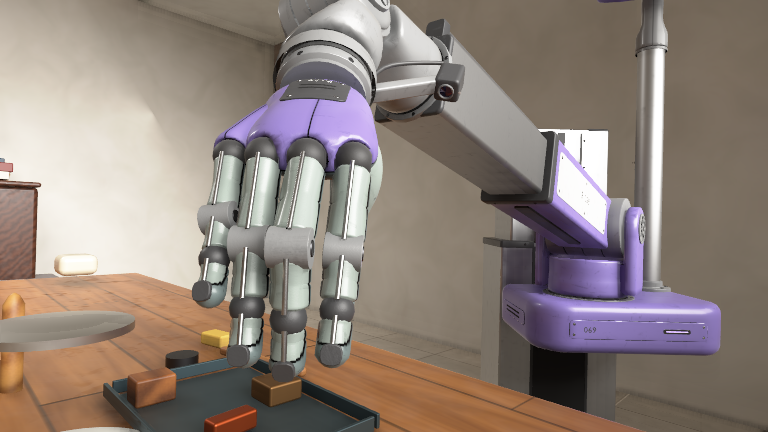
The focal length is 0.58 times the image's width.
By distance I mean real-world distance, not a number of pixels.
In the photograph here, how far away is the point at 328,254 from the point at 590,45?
3090 mm

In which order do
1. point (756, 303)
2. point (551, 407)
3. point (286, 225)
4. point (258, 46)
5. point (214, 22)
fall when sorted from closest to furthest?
point (286, 225)
point (551, 407)
point (756, 303)
point (214, 22)
point (258, 46)

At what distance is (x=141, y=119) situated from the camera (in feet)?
14.264

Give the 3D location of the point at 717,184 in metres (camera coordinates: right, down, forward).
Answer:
(1.703, -0.161, 2.317)

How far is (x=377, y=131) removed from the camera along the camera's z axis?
13.421 ft

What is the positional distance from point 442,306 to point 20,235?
2806 mm

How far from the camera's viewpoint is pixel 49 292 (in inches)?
43.78

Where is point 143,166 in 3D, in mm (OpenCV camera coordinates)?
(-2314, -476, 4365)

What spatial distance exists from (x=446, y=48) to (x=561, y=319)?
563 mm

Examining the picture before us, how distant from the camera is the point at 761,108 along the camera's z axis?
86.68 inches

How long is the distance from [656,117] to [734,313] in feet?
6.187

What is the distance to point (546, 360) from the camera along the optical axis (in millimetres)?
1012

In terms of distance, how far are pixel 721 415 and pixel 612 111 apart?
67.17 inches

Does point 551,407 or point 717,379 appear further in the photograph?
point 717,379

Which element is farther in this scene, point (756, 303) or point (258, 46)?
point (258, 46)

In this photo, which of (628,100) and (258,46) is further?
(258,46)

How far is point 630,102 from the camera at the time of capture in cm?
261.5

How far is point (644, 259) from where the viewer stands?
95.5 centimetres

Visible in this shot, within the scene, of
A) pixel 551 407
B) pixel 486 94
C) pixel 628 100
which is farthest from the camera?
pixel 628 100

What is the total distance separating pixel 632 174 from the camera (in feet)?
8.526

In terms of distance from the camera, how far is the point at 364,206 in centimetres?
19.6

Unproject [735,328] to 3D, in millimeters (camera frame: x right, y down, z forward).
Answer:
(1745, 558, 2252)

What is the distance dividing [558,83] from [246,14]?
126.33 inches
